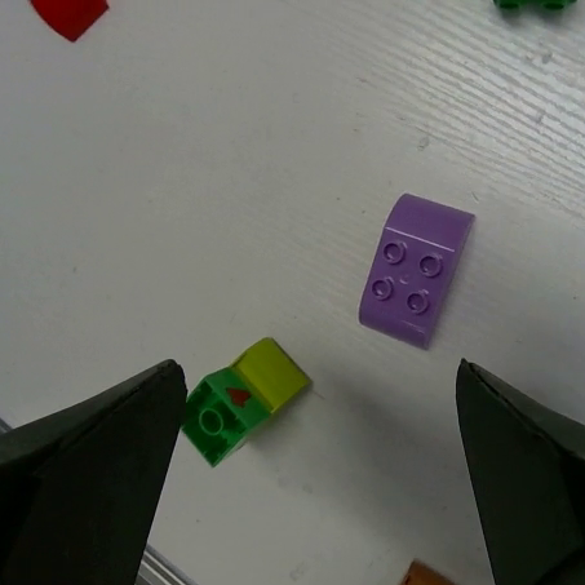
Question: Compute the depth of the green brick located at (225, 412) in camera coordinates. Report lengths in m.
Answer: about 0.232m

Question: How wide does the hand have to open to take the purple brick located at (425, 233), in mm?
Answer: about 32mm

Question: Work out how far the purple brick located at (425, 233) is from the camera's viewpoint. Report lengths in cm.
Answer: about 20.6cm

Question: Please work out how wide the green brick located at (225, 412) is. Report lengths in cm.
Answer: about 3.6cm

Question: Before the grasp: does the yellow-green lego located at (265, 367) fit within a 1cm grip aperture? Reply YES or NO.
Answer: NO

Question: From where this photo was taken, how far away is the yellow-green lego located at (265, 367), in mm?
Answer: about 247mm

